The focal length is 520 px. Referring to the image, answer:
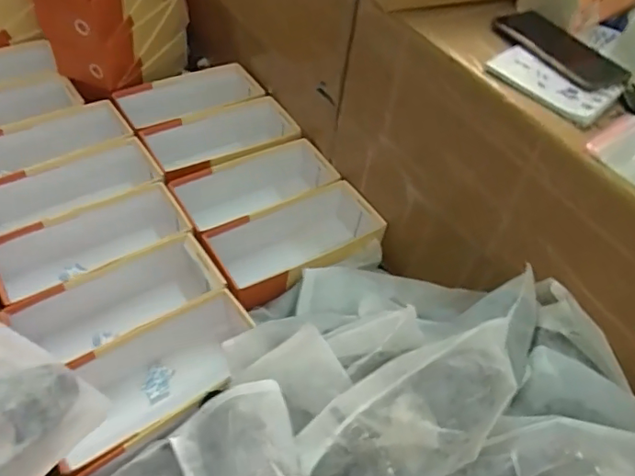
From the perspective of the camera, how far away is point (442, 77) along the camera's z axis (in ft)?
2.088

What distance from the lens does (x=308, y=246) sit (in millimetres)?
1008

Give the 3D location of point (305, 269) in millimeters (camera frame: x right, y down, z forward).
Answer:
(-18, 46, 761)

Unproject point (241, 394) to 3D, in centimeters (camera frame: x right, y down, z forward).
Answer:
(-8.0, 16.3, 54.0)

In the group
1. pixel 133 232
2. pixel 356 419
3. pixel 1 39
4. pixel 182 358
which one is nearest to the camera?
pixel 356 419

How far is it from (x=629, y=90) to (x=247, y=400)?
55.7 cm

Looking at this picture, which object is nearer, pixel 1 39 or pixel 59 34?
pixel 59 34

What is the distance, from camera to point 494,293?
2.044 feet

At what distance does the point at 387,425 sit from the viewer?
0.491m

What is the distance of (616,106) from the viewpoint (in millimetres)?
599

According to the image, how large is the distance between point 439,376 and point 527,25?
0.485 m

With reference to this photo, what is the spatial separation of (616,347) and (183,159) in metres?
0.806

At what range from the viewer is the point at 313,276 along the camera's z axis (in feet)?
2.438

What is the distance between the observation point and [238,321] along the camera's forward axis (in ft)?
2.499

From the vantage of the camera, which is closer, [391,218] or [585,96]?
[585,96]

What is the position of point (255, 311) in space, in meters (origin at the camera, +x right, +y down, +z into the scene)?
(-0.092, 0.111, 0.777)

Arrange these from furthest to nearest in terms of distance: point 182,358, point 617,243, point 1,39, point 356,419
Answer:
point 1,39
point 182,358
point 617,243
point 356,419

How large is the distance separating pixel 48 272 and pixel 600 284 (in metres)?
0.806

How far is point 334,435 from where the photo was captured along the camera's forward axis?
48.9 cm

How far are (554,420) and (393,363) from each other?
0.155 metres

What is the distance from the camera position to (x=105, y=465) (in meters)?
0.583

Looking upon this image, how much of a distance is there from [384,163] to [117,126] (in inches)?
20.18
